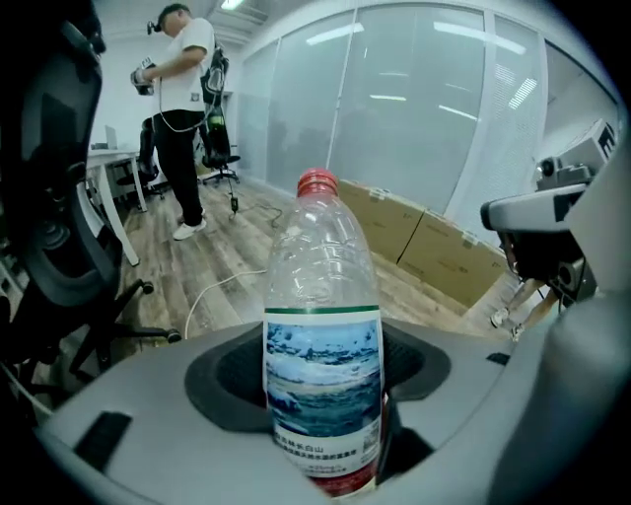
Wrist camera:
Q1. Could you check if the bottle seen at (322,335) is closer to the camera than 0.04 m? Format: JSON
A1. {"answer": false}

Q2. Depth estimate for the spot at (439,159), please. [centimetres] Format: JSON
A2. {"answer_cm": 81.4}

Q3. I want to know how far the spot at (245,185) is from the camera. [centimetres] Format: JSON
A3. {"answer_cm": 213.2}

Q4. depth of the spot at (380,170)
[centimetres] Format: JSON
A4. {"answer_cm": 113.6}

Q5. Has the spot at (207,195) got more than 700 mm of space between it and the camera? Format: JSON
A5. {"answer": true}

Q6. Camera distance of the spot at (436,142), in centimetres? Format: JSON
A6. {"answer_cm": 77.4}

